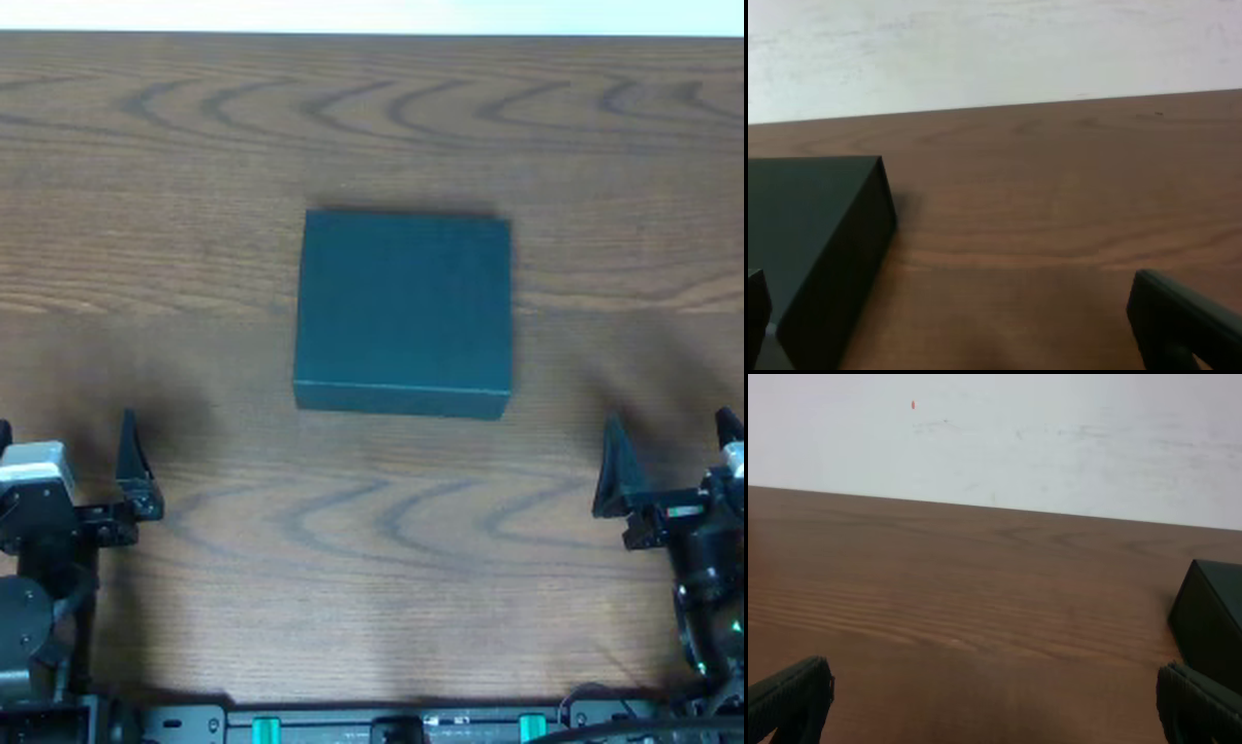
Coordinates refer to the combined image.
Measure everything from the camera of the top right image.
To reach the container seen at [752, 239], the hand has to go left.
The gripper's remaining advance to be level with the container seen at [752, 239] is 14.5 cm.
